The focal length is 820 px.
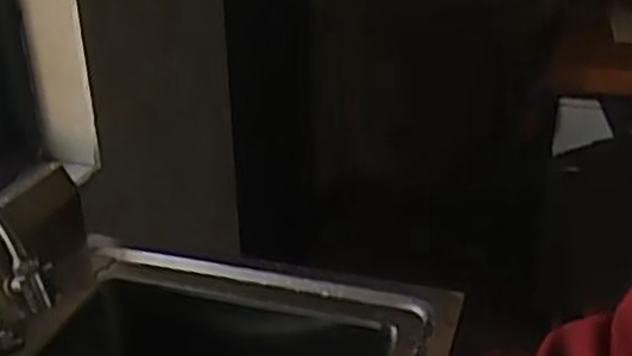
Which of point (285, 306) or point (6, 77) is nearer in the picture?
point (285, 306)

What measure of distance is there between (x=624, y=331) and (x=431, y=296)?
2.312ft

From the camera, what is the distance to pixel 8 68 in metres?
1.267

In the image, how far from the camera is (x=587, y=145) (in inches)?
71.33

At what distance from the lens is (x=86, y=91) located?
4.129ft

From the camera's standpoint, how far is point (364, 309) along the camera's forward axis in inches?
41.18

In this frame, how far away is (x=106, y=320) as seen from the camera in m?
1.148

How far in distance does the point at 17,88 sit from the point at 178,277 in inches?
17.07

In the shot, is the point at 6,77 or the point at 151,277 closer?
the point at 151,277

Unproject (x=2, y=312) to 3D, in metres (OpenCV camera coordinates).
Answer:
(-0.302, 0.130, 0.775)

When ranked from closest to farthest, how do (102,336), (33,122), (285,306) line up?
(285,306) → (102,336) → (33,122)

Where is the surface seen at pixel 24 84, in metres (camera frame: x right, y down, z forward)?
(-0.467, -0.149, 1.292)

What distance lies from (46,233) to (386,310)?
1.599ft

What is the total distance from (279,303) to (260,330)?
154 mm

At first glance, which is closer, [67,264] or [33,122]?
[67,264]

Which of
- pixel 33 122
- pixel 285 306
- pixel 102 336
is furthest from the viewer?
pixel 33 122

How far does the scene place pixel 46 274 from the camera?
763 millimetres

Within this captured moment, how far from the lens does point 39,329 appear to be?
100.2 centimetres

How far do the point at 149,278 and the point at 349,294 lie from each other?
11.11 inches

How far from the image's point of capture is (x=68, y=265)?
1.156 m

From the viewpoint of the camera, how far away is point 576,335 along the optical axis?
0.387 metres

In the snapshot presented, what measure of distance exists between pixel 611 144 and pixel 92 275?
1173 mm

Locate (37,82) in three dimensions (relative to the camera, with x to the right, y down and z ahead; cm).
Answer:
(-44.8, -15.4, 129.9)
